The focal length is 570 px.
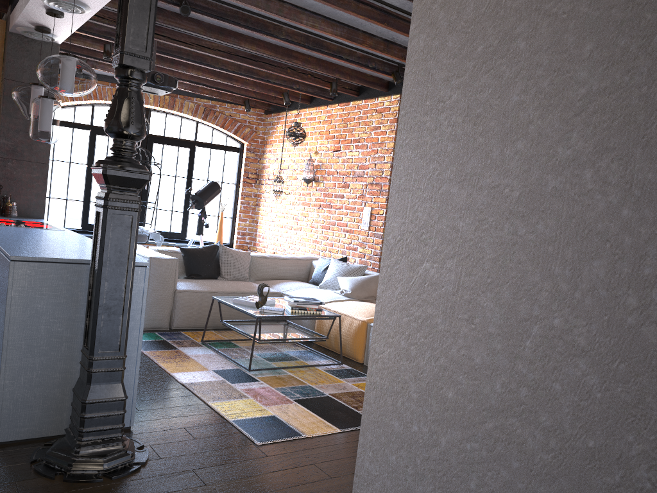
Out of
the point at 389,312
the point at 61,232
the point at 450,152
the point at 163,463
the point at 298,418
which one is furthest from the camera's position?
the point at 61,232

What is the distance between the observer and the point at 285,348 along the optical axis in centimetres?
485

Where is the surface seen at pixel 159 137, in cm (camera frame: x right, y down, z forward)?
(-248, -165, 835)

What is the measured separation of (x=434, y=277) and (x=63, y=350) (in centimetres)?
234

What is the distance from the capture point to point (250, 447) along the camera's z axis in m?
2.79

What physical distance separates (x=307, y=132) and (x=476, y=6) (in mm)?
7000

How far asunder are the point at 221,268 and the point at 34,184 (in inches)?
73.5

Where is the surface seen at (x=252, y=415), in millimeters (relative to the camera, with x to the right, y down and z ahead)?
(-428, 930, 3199)

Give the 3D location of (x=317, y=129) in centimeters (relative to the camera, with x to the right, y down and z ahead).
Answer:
(-15, -157, 740)

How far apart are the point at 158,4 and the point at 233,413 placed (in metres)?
3.39

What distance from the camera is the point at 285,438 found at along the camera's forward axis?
2.94 metres

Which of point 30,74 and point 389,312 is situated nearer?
point 389,312

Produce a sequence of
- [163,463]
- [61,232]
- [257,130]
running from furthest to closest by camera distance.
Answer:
[257,130] > [61,232] > [163,463]

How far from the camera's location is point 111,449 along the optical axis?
243 centimetres

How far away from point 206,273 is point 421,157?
513 centimetres

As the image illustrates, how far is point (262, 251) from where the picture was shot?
27.4 feet

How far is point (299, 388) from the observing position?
381cm

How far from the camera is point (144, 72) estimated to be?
2389mm

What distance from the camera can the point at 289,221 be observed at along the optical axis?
781 cm

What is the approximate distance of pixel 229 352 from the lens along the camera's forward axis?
451 centimetres

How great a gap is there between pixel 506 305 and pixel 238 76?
242 inches

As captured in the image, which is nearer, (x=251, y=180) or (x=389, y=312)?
(x=389, y=312)

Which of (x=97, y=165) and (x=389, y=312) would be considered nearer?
(x=389, y=312)
